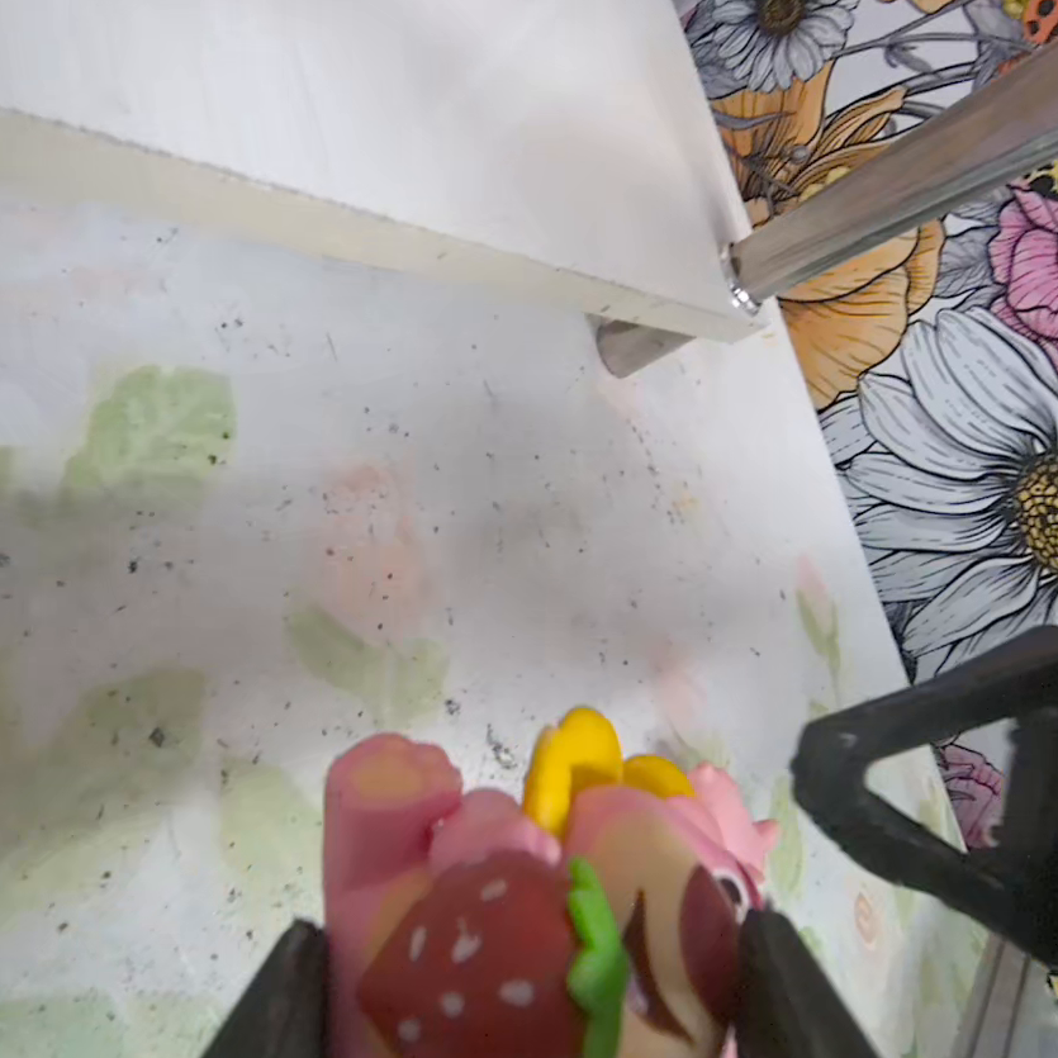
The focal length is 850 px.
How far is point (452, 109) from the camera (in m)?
0.21
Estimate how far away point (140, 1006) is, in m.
0.16
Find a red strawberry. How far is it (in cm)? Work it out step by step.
Location: (459, 994)
Edge pixels: (358, 995), (565, 974)
Span in the image = sqrt((565 - 358)**2 + (995 - 974)**2) = 208 px
Physical span ~ 1.9 cm
Distance = focal length * physical span / span in the image = 850 * 1.9 / 208 = 7.8 cm
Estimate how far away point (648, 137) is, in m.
0.32
